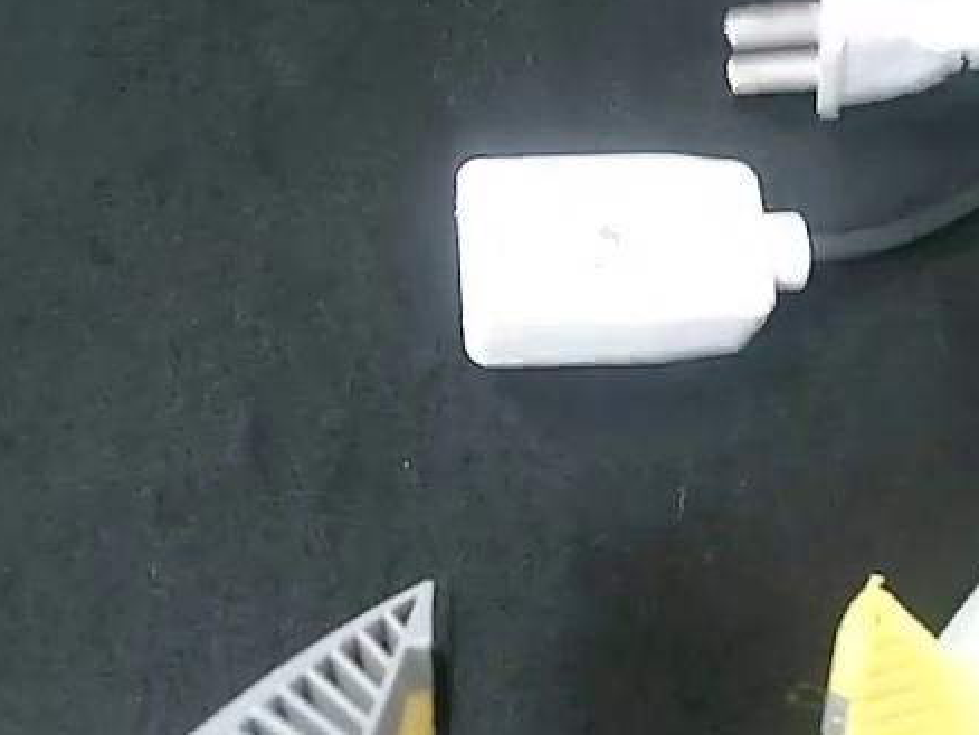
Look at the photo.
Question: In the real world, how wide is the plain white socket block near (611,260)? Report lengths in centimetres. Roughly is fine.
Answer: about 3 centimetres

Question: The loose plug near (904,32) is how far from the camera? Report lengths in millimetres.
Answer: about 170 millimetres

